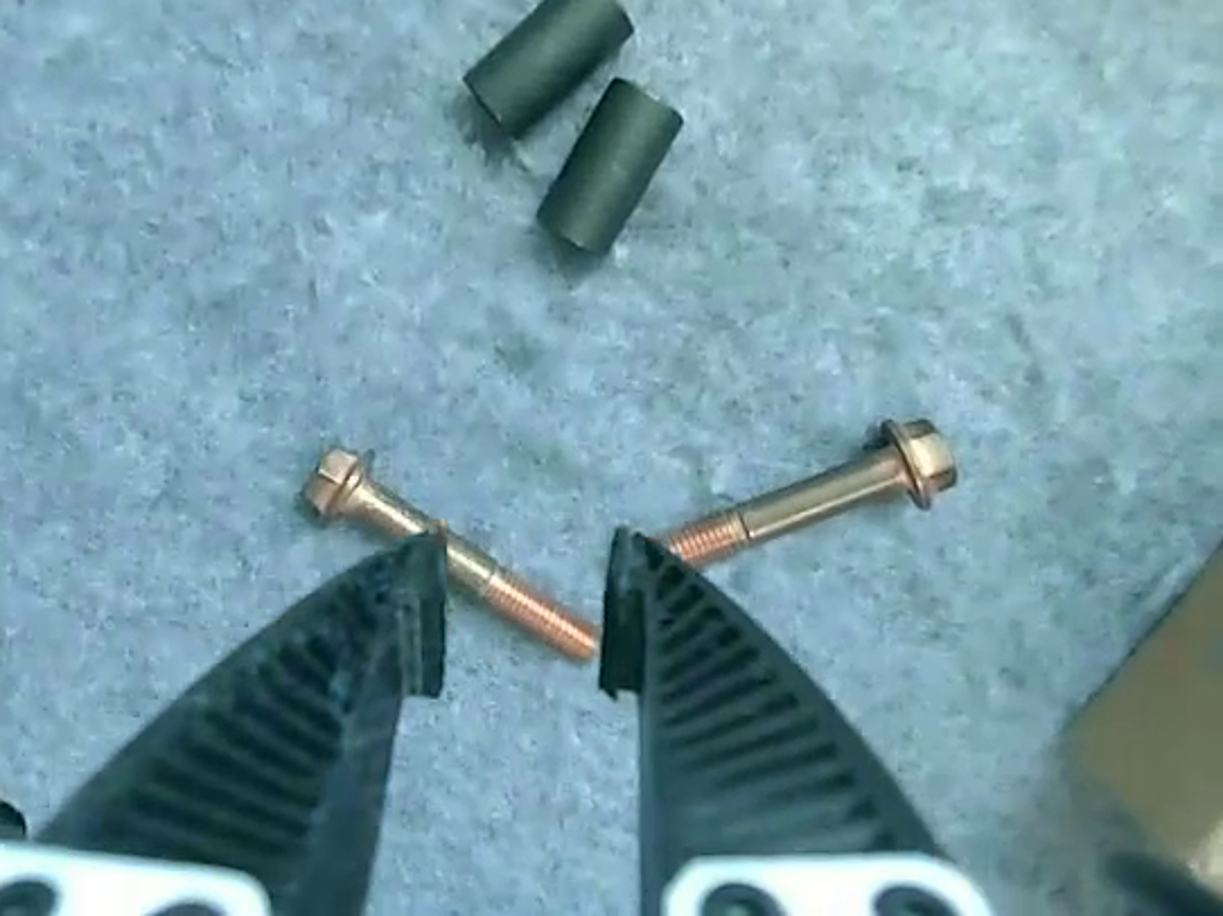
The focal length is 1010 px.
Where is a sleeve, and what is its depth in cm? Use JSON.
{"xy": [547, 53], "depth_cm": 20.9}
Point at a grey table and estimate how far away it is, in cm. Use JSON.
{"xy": [53, 172], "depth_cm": 23.3}
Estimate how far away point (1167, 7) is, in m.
0.215
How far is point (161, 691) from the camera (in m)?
0.241
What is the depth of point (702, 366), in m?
0.227
